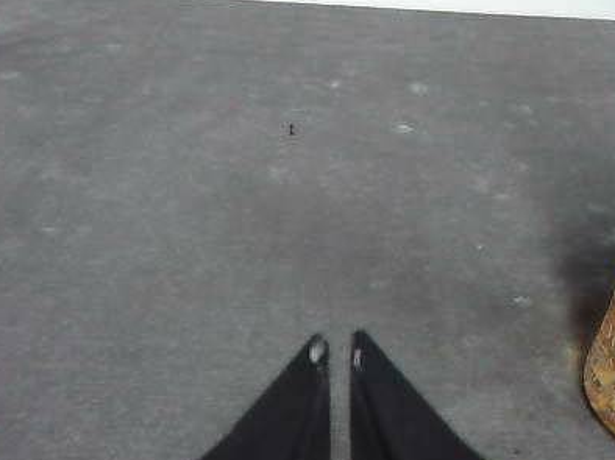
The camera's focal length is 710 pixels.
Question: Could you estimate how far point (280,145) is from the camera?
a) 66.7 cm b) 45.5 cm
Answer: b

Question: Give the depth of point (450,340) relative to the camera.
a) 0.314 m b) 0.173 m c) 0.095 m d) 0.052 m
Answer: a

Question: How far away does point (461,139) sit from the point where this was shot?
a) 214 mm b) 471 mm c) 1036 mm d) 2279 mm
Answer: b

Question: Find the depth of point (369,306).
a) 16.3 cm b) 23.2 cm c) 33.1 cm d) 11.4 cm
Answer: c

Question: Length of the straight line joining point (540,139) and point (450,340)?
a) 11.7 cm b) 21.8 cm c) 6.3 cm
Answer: b

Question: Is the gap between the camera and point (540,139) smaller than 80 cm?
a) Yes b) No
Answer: a

